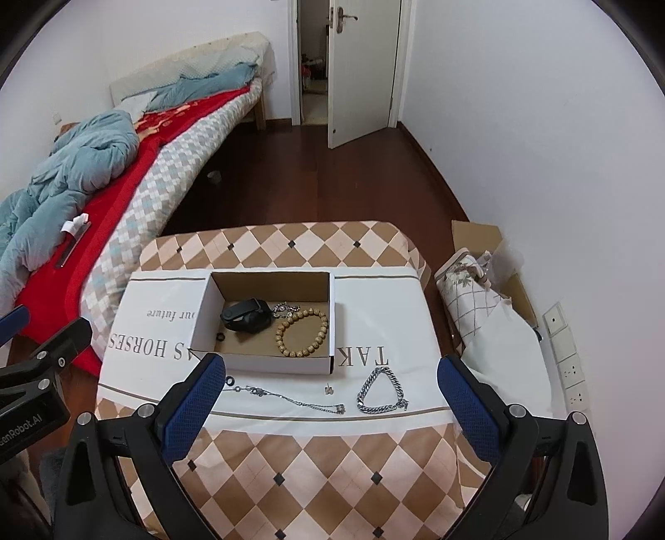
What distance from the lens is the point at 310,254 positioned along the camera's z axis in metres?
0.46

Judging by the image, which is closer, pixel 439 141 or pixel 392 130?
pixel 439 141

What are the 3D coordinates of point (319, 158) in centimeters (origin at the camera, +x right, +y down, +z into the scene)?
(-7.6, -83.8, 158.9)

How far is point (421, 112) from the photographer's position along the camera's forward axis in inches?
58.98

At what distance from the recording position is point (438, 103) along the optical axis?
48.01 inches

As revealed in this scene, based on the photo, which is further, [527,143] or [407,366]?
[527,143]

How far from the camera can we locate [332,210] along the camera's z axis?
1253mm

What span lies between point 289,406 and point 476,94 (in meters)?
1.40

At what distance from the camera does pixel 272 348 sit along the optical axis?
0.36 m

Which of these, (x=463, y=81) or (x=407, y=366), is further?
(x=463, y=81)

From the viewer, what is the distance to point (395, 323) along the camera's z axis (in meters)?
0.39

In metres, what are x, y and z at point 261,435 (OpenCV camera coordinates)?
(-0.091, 0.199, 0.283)

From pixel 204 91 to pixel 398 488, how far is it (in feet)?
7.07

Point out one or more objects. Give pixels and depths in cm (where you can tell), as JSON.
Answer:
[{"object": "ring", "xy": [230, 380]}, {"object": "bead bracelet", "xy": [301, 332]}, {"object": "table", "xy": [290, 465], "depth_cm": 26.1}, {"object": "box", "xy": [274, 364], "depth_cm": 30.0}]

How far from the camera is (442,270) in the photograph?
0.84m

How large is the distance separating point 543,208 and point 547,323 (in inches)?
15.06

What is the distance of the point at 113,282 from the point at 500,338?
102.2 centimetres

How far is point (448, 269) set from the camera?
32.40 inches
